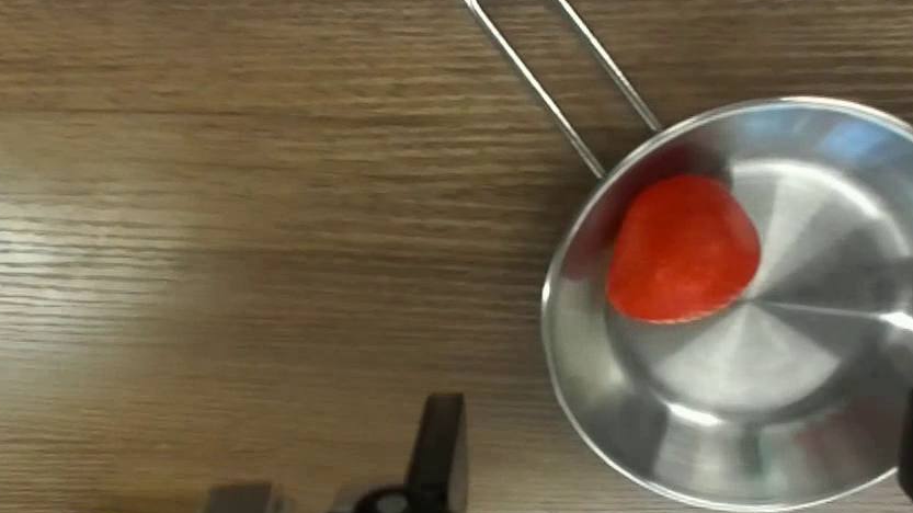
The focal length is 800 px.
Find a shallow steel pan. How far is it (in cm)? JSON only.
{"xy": [829, 362], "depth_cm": 26.6}
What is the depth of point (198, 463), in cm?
30.8
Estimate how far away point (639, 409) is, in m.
0.277
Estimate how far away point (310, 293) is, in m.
0.276
